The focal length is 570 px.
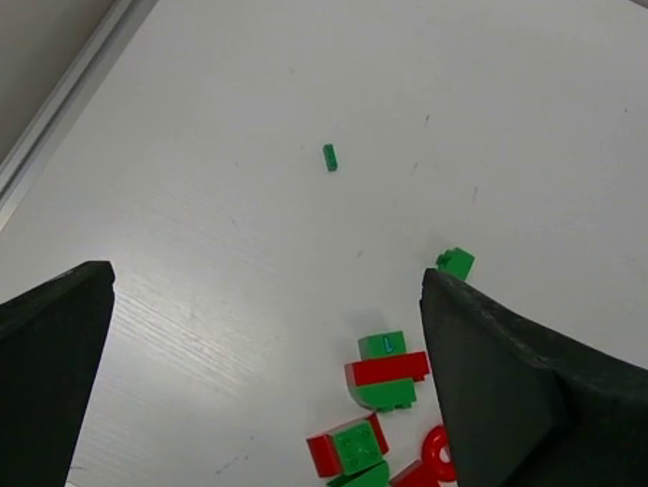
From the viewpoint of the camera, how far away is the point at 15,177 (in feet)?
1.621

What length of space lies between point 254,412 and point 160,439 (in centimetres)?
7.8

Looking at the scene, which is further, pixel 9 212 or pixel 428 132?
pixel 428 132

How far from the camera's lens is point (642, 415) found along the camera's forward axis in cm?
6.1

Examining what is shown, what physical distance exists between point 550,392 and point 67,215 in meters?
0.478

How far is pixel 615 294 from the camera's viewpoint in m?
0.560

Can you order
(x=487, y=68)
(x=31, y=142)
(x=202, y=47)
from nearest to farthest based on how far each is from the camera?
(x=31, y=142) < (x=202, y=47) < (x=487, y=68)

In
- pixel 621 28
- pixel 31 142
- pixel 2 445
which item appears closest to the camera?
pixel 2 445

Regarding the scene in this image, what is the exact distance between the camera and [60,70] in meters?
0.535

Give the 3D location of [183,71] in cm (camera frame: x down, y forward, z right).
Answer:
(-16.6, 53.6, -13.6)

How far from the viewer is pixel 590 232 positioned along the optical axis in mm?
572

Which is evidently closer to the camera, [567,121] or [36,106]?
[36,106]

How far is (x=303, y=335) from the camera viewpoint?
1.623ft

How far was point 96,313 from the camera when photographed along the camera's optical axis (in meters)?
0.136

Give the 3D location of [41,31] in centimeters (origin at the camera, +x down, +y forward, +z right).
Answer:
(-19.1, 48.5, -25.4)

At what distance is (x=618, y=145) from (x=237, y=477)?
0.496 metres

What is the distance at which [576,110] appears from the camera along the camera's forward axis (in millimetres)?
607

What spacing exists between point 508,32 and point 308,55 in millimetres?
226

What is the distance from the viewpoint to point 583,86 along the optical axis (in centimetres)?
61.8

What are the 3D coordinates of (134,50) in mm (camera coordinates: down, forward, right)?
(-188, 533, -184)

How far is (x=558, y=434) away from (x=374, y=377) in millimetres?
395

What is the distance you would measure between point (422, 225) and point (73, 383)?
447 millimetres

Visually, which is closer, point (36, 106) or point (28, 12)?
point (28, 12)
